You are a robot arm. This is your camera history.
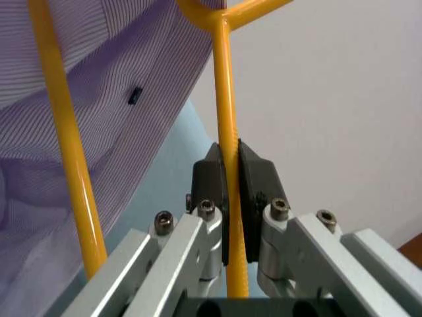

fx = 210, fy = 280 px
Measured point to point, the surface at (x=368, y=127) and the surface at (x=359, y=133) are 24 mm apart.
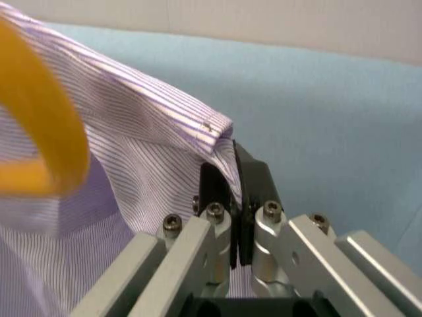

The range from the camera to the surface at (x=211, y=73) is 474 mm.
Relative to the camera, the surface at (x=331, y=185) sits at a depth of 435 mm.
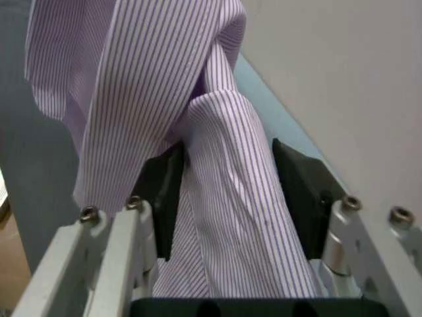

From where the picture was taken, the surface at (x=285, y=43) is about 671 mm away.
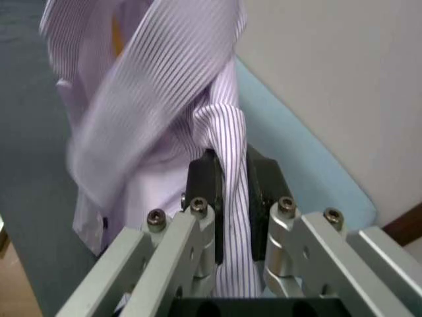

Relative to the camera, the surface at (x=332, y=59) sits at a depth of 576 mm.
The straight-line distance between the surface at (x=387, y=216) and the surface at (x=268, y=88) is 449 mm.
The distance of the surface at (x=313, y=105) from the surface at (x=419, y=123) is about 243 mm.
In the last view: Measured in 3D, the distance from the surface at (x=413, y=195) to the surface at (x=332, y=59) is 333 mm.
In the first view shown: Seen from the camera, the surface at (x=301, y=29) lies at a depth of 539 mm.
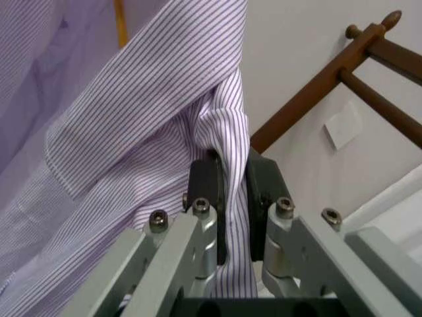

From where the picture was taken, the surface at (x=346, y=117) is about 569 mm away.
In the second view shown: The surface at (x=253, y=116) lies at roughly 454 mm from the camera.
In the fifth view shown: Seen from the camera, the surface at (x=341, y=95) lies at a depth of 556 mm.
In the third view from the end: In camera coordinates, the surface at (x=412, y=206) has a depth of 526 mm.
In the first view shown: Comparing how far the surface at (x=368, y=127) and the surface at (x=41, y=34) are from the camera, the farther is the surface at (x=368, y=127).
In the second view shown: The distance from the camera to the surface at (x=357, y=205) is 426 mm.
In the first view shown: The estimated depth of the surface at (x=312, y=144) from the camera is 561 mm.
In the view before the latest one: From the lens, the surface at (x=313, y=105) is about 652 mm away.
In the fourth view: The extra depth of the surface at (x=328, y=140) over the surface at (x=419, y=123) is 158 mm.
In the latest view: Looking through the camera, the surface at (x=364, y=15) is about 497 mm away.
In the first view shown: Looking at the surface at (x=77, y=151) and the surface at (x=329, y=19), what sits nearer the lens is the surface at (x=77, y=151).
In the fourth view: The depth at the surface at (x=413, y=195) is 540 mm.
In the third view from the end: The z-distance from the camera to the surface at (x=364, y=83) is 545 mm.
